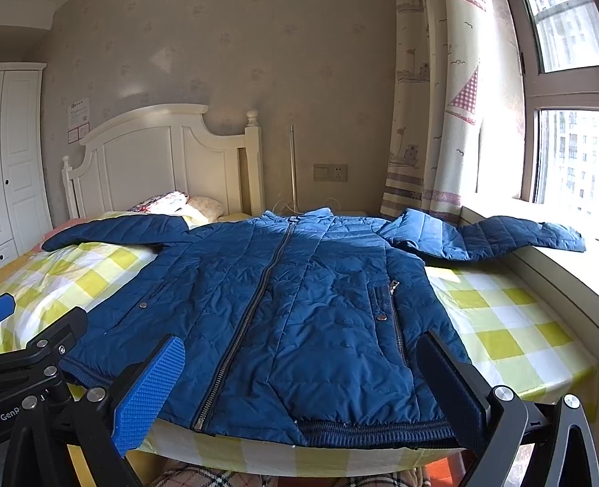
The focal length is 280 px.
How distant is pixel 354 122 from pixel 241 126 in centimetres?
58.0

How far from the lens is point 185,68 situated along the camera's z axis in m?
1.251

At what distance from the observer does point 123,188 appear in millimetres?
1476

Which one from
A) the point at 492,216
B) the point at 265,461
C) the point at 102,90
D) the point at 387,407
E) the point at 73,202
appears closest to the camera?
the point at 387,407

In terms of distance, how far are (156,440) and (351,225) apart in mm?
587

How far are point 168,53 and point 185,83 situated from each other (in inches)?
10.33

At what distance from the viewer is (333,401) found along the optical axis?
0.193m

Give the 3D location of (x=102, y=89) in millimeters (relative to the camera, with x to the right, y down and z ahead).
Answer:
(-1326, -1065, 1304)

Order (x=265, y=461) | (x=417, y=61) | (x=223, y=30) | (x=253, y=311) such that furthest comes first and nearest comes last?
(x=223, y=30) > (x=417, y=61) > (x=253, y=311) > (x=265, y=461)

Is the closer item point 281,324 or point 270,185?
point 281,324

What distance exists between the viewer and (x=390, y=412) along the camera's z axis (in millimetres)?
181

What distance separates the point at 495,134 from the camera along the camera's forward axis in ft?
2.537

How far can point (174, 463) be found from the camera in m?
0.279

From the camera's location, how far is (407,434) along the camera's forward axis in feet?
0.527

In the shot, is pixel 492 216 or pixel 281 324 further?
pixel 492 216

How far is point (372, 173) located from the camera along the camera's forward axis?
1369mm

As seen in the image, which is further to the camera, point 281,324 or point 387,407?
point 281,324

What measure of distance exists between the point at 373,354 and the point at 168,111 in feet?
5.089

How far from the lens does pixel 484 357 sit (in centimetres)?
24.9

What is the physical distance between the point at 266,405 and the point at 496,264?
0.533 m

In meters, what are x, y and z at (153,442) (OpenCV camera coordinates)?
(-0.166, 0.220, 0.219)

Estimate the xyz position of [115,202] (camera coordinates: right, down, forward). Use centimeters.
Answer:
(-119.6, -28.0, 151.3)

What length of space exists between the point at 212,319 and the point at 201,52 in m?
1.534
